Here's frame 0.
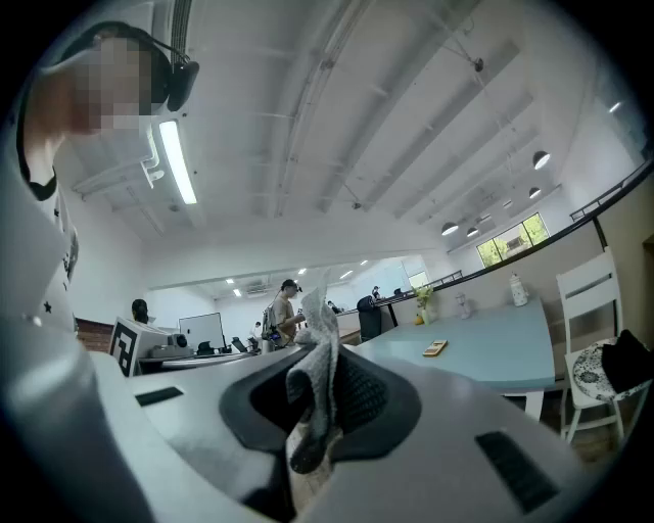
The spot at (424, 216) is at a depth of 4.9 m.
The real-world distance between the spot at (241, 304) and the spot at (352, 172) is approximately 5.8 m.
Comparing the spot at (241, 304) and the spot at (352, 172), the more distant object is the spot at (241, 304).
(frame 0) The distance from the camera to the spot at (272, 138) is 1.7 m.
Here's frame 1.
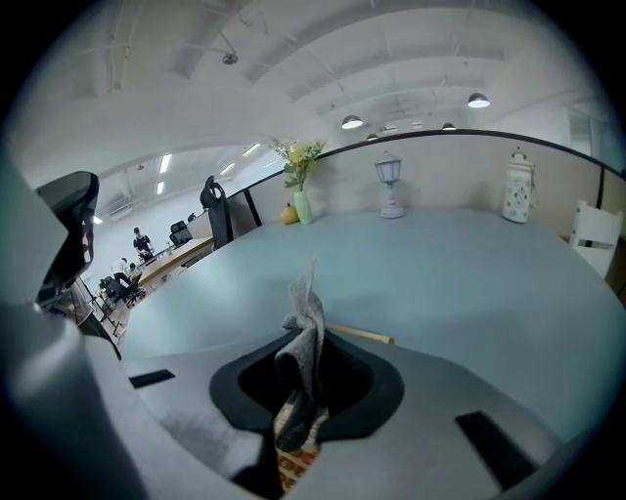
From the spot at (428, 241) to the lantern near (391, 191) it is 0.2 m.
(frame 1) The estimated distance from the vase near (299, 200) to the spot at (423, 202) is 0.4 m.
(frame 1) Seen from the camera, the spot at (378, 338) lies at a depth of 0.1 m.
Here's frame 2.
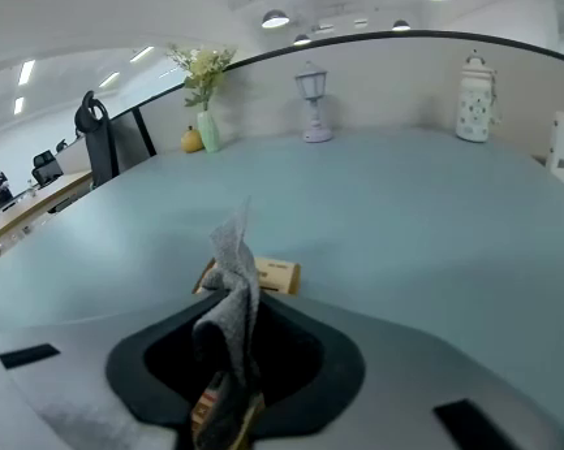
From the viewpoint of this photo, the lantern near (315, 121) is 0.4 m away.
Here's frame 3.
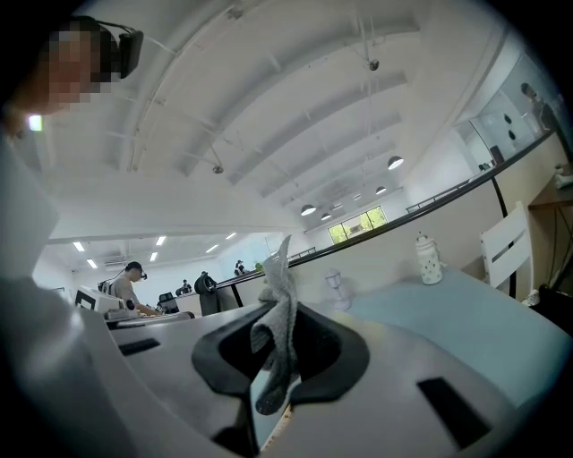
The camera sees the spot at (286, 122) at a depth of 2.5 m.
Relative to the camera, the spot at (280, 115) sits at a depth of 2.3 m.
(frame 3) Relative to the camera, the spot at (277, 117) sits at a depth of 2.3 m.
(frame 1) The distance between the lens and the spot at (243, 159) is 4.2 m.
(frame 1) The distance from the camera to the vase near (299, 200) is 0.5 m.
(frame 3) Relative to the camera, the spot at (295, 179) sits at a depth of 4.5 m.
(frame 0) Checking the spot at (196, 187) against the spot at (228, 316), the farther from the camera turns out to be the spot at (228, 316).
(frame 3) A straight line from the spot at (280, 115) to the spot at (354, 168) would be 3.4 m long.
